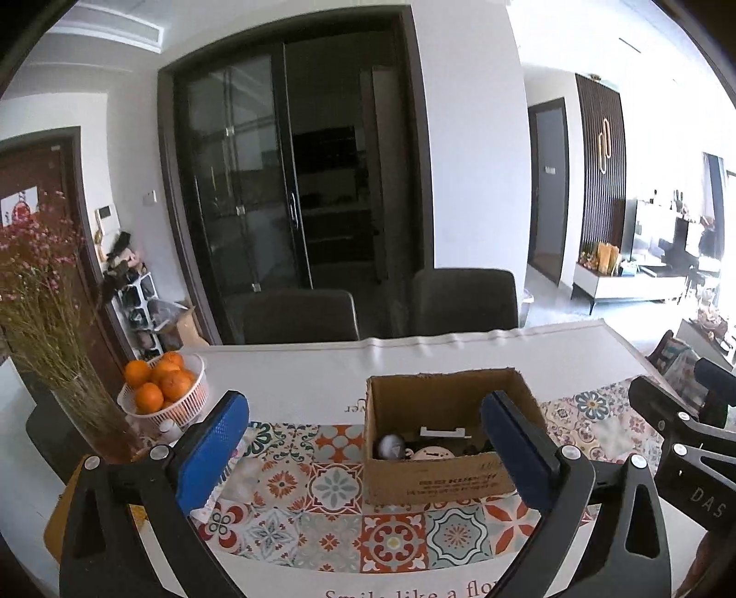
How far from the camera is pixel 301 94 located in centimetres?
256.7

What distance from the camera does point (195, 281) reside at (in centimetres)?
163.7

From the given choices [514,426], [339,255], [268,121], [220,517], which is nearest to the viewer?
[514,426]

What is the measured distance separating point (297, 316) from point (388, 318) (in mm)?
1127

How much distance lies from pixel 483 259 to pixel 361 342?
1075mm

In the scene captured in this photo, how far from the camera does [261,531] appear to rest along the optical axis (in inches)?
12.62

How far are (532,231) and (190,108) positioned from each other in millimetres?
3992

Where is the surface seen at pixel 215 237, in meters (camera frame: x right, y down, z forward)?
(-0.957, -0.484, 1.596)

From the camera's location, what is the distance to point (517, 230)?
141.9 cm

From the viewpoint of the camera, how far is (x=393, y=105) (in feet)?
4.282

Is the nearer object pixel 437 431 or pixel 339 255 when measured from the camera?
pixel 437 431

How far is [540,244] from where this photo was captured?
10.684 ft

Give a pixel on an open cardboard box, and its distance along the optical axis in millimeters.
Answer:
(438, 480), 305 millimeters

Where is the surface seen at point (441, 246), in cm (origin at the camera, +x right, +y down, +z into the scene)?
(41.8, -36.3, 147.7)

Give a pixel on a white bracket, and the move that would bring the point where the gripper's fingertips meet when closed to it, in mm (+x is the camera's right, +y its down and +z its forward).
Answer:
(449, 434), offset (138, 162, 284)

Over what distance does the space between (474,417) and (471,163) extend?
4.300 ft

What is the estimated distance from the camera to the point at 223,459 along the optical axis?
88 millimetres

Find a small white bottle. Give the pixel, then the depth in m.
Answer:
[170, 429], 0.418 m

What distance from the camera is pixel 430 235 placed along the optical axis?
1449 mm

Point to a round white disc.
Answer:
(431, 454)

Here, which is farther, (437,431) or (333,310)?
(333,310)
